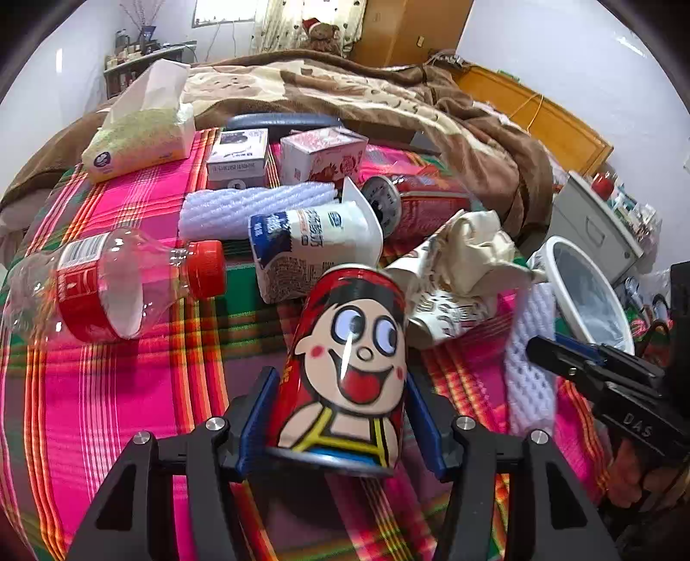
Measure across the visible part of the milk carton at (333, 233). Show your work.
Real size ~ 6.3 cm
Endpoints: (254, 266), (376, 216)
Size in pixels = sqrt((376 - 254)**2 + (266 - 216)**2) = 132 px
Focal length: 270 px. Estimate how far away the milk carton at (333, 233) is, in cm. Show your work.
Depth = focal length * real size / size in pixels = 270 * 6.3 / 132 = 12.9 cm
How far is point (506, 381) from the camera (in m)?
0.150
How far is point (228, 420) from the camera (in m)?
0.075
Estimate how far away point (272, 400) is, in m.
0.093
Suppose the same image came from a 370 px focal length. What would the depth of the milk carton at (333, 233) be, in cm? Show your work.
Depth = focal length * real size / size in pixels = 370 * 6.3 / 132 = 17.7 cm
